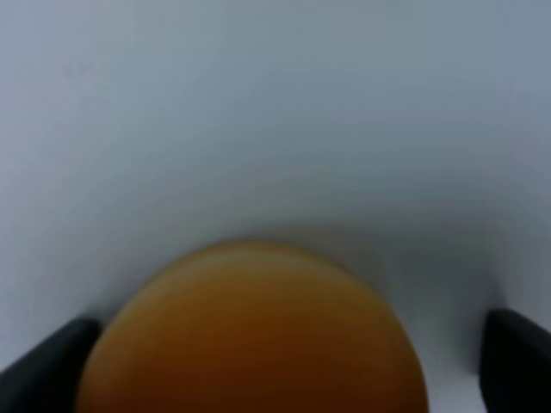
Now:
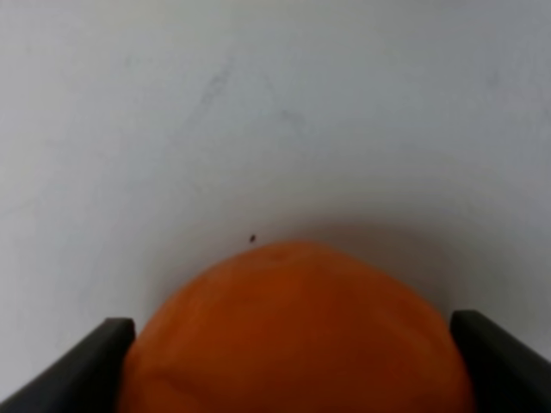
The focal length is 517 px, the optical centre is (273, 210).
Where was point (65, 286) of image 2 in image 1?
out of view
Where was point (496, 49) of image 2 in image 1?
out of view
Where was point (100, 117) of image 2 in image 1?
out of view
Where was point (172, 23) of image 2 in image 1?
out of view
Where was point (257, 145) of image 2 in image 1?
out of view
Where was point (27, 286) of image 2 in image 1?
out of view
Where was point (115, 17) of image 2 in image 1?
out of view
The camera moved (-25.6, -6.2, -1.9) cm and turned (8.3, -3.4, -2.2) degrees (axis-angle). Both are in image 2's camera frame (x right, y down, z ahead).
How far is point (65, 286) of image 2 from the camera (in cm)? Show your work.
In image 1: out of view, so can't triangulate
Estimated depth ≈ 13.9 cm
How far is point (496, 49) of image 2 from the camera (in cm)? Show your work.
In image 1: out of view, so can't triangulate
Estimated depth ≈ 12.5 cm
